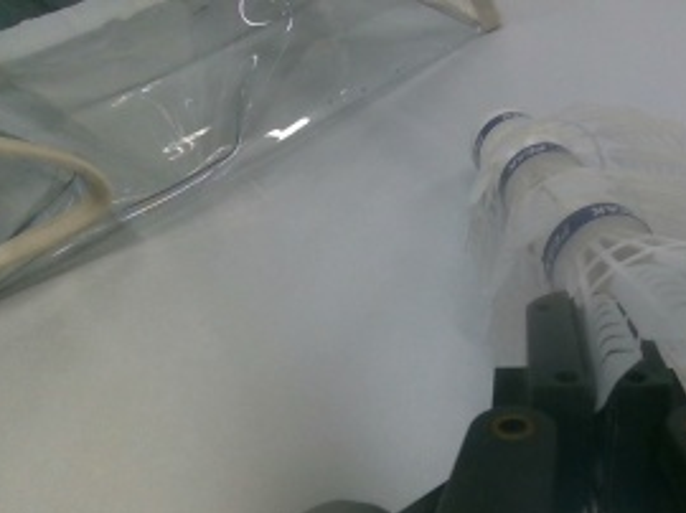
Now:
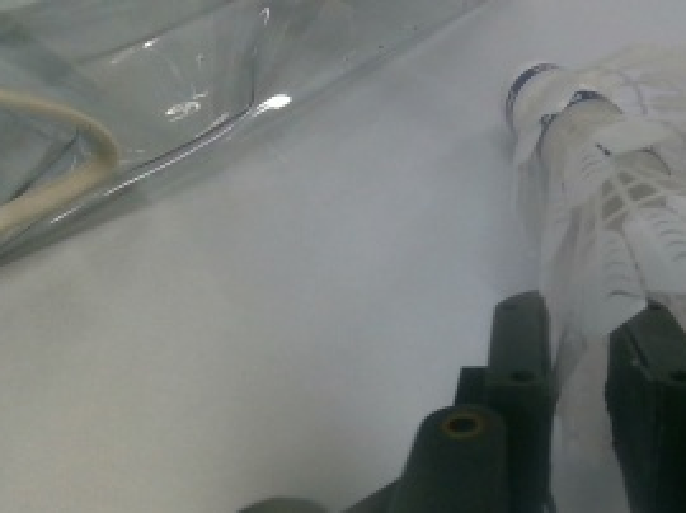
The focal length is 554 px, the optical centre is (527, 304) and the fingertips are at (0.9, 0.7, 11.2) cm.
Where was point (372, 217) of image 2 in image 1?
[348, 253]
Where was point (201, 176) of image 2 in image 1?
[190, 214]
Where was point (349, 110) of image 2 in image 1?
[330, 150]
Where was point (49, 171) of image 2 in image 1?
[47, 211]
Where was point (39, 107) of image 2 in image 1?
[37, 153]
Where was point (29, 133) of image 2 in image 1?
[30, 174]
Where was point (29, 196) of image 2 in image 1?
[28, 234]
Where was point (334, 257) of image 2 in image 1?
[310, 292]
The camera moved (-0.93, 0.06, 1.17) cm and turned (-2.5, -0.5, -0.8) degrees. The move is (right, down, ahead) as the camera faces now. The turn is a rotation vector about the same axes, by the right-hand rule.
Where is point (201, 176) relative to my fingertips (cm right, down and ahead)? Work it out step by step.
Same point in image 1: (190, 214)
Lens distortion: small
Without the rotation = (190, 214) rotated by (2.5, 0.5, 0.8) degrees = (195, 185)
Disparity in y = 185 - 176 = 9 px, too small to triangulate
Depth by eye: about 19.8 cm
Right of the camera = (x - centre x) * depth / focal length = (201 - 527) * 19.8 / 554 = -11.7 cm
Down from the camera = (y - centre y) * depth / focal length = (176 - 304) * 19.8 / 554 = -4.6 cm
From the fingertips = (right, down, depth) - fingertips = (-11.7, -4.6, 19.8) - (0.9, 0.7, 11.2) = (-12.6, -5.3, 8.6) cm
Between the fingers? no
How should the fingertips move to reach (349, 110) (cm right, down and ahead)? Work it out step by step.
Same point in image 1: (330, 150)
Lens distortion: small
Without the rotation = (330, 150) rotated by (2.5, 0.5, 0.8) degrees = (335, 121)
Disparity in x = 335 - 349 = -14 px
Pixels from centre = 335 - 527 = -192 px
Depth = (focal length * move right - pixels from centre * move ahead) / disparity = (554 * (-0.93) - (-192) * 1.17) / (-14) = (-515.22 - (-224.64)) / (-14) = -290.58 / (-14) = 20.8 cm
Right of the camera = (x - centre x) * depth / focal length = (349 - 527) * 20.8 / 554 = -6.7 cm
Down from the camera = (y - centre y) * depth / focal length = (110 - 304) * 20.8 / 554 = -7.3 cm
From the fingertips = (right, down, depth) - fingertips = (-6.7, -7.3, 20.8) - (0.9, 0.7, 11.2) = (-7.6, -8.0, 9.6) cm
Between the fingers? no
